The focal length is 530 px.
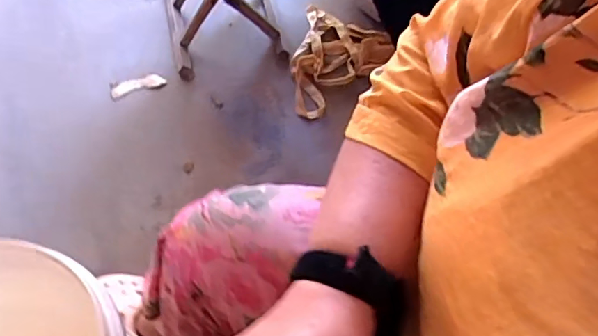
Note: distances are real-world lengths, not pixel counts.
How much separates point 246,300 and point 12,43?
44.55 inches

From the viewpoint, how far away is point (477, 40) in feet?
1.005

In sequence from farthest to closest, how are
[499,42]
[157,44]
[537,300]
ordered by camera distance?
[157,44] → [499,42] → [537,300]

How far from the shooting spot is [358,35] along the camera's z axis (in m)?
1.270

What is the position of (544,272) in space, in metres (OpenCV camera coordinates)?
(0.108, 0.046, 0.234)

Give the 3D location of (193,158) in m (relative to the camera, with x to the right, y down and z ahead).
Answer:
(-0.219, -0.020, 1.083)

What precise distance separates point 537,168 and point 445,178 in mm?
56

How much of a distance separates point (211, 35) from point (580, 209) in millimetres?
1150

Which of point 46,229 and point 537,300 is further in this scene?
point 46,229

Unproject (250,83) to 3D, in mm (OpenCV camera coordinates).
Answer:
(-110, -190, 1180)

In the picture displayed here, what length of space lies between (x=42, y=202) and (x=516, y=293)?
978mm

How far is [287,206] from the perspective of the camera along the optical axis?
17.74 inches

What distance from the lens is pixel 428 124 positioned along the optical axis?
349 millimetres

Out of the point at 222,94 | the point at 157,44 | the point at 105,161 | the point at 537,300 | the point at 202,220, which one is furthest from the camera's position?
the point at 157,44

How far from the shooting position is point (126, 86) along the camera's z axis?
47.09 inches

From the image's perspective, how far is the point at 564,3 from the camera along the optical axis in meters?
0.254

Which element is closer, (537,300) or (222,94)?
(537,300)

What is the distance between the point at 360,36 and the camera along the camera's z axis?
50.00 inches

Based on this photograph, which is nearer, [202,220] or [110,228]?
[202,220]

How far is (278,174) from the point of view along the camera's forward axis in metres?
1.060

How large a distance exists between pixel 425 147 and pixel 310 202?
139 millimetres

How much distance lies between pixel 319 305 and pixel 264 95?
0.900 m

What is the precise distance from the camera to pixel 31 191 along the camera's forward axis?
102.5 cm
